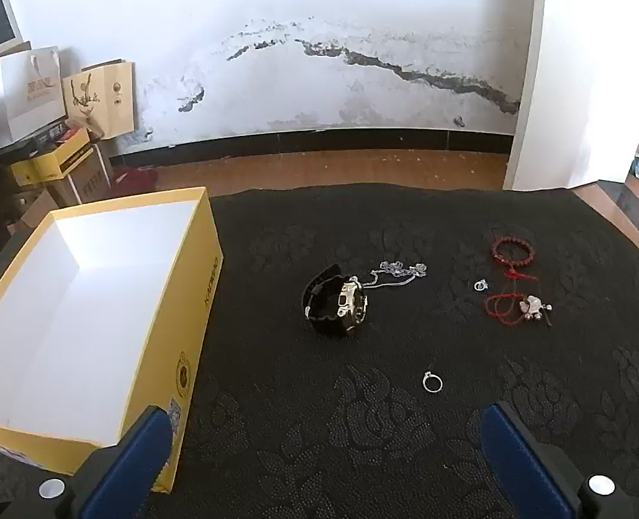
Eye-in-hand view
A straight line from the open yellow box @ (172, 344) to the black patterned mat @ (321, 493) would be 0.178 meters long.
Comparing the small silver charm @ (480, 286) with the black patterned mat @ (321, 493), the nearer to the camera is the black patterned mat.
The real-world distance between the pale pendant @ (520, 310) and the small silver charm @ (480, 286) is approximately 0.059 meters.
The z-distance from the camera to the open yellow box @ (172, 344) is 0.305 meters.
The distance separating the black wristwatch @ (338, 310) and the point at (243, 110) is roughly 1.501 meters.
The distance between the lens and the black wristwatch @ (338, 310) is 0.374 meters.
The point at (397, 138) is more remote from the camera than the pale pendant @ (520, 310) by 1.322 meters.
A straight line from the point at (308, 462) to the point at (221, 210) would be 0.416 meters long.
